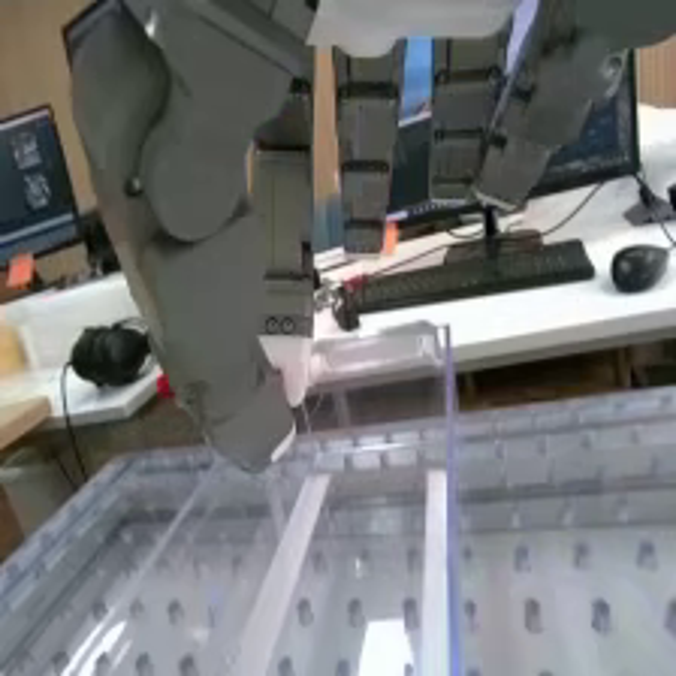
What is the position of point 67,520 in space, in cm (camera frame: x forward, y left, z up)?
(29.8, 20.0, -10.1)

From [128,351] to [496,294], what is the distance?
65.8 centimetres

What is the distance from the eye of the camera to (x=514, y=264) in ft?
2.41

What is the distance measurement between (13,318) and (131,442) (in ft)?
1.72

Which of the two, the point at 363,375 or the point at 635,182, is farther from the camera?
the point at 635,182

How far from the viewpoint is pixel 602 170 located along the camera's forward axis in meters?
0.77

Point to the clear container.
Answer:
[378,354]

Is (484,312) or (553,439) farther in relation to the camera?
(484,312)

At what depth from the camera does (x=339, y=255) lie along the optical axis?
1319 millimetres

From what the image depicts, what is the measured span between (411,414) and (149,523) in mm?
197

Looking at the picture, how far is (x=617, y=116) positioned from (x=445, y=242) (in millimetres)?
411

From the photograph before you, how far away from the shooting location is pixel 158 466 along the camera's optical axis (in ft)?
1.09

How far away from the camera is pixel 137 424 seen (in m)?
0.73

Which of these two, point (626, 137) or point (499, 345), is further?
point (626, 137)

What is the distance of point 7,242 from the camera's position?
3.960ft

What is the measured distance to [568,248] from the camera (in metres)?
0.73

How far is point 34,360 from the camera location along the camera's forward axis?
1.02 metres

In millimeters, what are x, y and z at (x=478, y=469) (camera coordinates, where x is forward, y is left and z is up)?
(243, -80, -59)
